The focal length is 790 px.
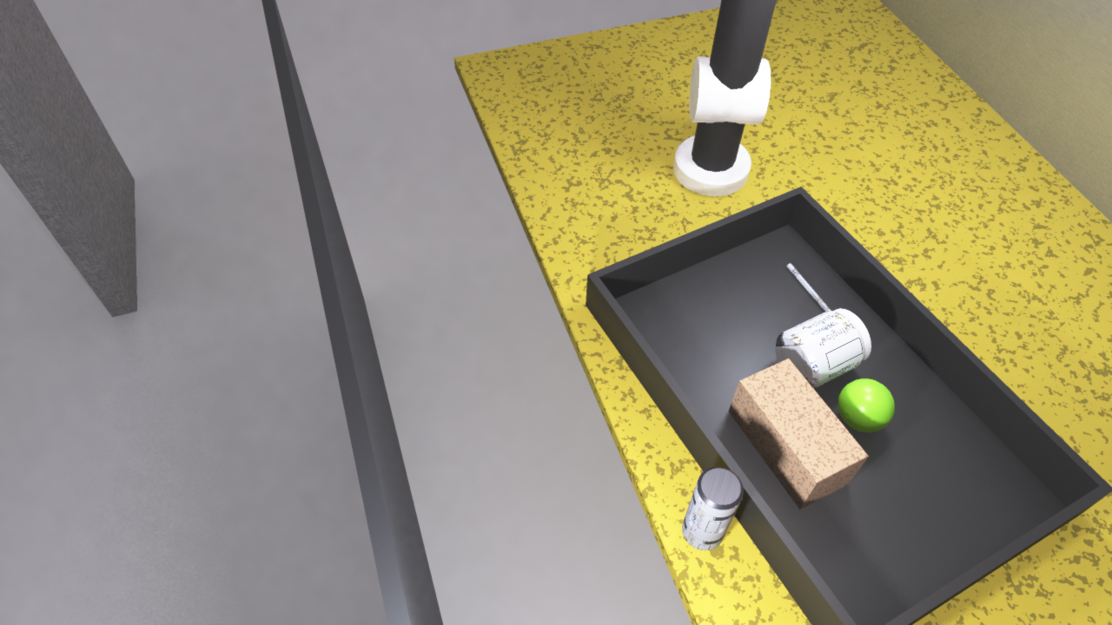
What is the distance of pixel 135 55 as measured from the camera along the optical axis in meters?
2.739

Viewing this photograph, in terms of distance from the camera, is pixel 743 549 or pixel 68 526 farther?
pixel 68 526

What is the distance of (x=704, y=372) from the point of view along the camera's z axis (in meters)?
1.147

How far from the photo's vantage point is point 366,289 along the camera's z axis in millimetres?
2118

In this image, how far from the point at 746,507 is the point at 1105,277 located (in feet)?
2.534

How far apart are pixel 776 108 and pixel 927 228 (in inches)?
14.70

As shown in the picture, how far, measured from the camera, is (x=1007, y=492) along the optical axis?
1038mm

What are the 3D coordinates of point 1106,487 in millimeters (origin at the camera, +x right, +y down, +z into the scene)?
(675, 215, 966)

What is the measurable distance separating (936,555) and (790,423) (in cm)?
24.1

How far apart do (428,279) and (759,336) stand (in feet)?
3.811

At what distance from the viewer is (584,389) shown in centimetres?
193.5

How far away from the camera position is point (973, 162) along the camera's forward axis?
4.697ft

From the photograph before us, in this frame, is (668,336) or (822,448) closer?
(822,448)

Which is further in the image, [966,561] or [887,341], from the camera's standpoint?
[887,341]

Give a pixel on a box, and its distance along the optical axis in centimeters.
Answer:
[796, 433], 99.6 centimeters

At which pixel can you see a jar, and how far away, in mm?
(825, 345), 1073 mm

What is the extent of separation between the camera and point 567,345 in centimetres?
201.3

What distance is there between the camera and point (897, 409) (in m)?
1.113

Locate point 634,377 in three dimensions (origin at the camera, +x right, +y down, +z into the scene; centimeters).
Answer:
(11.4, 9.4, 114.5)
